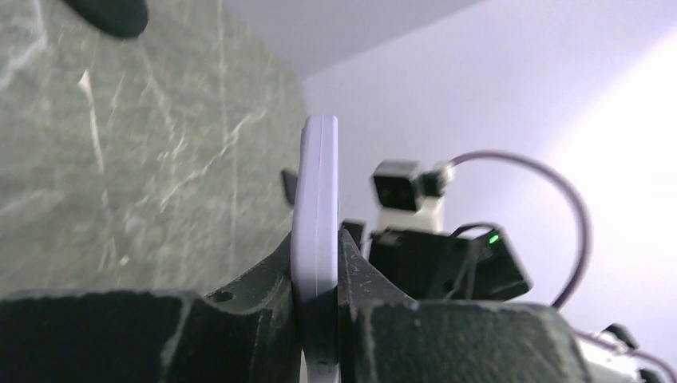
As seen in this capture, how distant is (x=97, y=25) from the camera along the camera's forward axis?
333 millimetres

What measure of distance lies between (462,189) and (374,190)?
542 millimetres

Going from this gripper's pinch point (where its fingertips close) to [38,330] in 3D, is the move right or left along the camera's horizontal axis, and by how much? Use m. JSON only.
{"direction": "left", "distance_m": 0.022}

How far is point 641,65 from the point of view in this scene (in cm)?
70.4

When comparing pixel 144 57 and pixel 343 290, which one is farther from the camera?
pixel 144 57

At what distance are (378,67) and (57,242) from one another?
0.80 metres

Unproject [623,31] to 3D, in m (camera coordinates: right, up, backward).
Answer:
(0.602, 0.341, -0.717)

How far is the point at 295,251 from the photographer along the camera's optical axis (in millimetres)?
87

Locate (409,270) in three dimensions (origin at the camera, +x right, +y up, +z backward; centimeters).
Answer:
(5.8, -6.1, -27.7)

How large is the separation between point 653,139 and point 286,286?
35.39 inches

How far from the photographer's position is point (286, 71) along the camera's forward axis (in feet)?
2.75

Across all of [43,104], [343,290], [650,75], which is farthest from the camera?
[650,75]

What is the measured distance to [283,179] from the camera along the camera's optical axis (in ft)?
2.08

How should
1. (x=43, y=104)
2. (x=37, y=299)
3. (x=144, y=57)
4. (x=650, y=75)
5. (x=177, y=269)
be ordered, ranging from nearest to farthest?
1. (x=37, y=299)
2. (x=43, y=104)
3. (x=177, y=269)
4. (x=144, y=57)
5. (x=650, y=75)

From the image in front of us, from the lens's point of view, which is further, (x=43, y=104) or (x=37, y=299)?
(x=43, y=104)

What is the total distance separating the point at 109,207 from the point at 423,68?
29.88 inches

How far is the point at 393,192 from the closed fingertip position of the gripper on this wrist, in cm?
16.6

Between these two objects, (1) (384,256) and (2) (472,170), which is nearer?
(1) (384,256)

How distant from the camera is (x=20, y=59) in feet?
0.85

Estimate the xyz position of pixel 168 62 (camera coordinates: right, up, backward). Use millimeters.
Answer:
(-211, 164, -427)

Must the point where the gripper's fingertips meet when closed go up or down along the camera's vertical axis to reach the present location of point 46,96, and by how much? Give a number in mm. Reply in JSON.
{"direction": "up", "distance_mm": 94}

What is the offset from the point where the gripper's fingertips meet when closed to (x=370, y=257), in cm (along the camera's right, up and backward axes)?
(3.5, -3.9, -15.5)

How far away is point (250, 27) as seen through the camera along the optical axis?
0.71m

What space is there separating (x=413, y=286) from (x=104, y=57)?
14.22 inches

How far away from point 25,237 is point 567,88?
91.1 centimetres

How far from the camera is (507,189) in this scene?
76.3 cm

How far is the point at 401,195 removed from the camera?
302 mm
